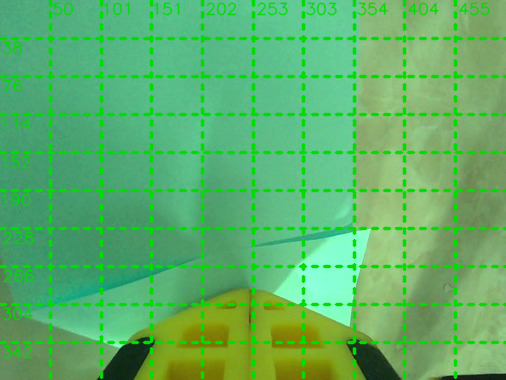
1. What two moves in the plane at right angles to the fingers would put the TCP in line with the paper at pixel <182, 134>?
Left 17 millimeters, up 51 millimeters
